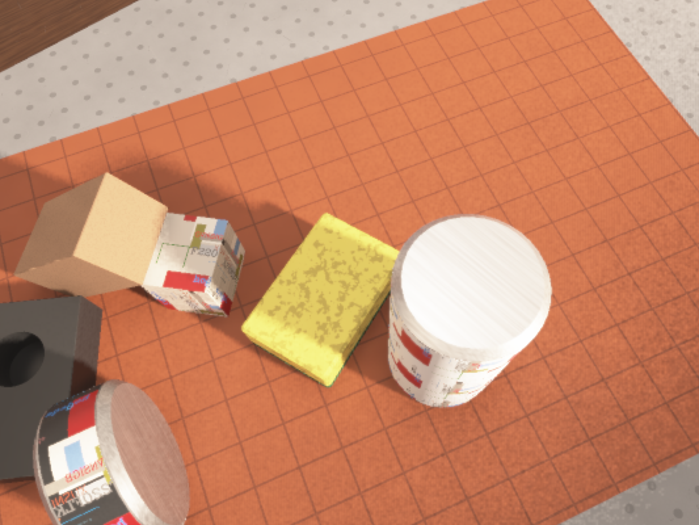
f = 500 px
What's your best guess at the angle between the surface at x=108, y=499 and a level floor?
Roughly 28 degrees.

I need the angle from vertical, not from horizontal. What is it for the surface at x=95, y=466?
Roughly 83 degrees.

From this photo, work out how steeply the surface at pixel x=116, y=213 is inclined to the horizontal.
Roughly 55 degrees.

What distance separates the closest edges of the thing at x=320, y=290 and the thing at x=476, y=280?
Roughly 1.5 cm.

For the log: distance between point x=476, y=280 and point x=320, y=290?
Roughly 12.3 cm.

